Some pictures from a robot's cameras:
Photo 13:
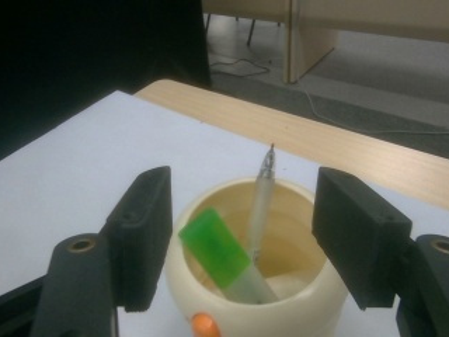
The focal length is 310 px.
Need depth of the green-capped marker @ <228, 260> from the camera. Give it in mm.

About 167 mm from the camera.

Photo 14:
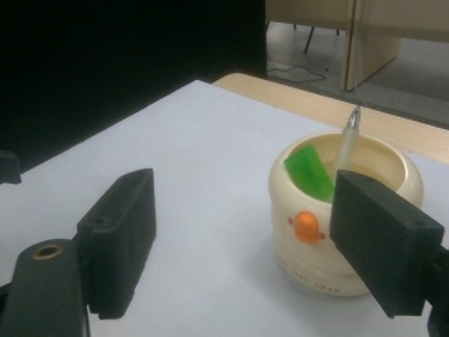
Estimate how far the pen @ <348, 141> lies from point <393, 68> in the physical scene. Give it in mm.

roughly 2017 mm

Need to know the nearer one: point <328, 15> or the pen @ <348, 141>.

Pretty sure it's the pen @ <348, 141>.

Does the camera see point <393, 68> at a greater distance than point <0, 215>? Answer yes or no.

Yes

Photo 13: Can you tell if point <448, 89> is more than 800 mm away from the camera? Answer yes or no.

Yes

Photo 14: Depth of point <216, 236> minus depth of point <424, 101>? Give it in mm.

Estimated -1291 mm.

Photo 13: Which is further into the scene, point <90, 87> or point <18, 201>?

Point <90, 87>, by depth.

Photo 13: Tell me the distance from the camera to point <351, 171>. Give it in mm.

It's roughly 353 mm from the lens.

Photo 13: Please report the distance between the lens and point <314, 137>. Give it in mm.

The depth is 407 mm.

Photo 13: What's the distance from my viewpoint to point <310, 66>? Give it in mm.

1875 mm.

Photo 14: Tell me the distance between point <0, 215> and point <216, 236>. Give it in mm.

approx 284 mm

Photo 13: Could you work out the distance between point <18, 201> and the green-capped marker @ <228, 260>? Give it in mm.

approx 299 mm

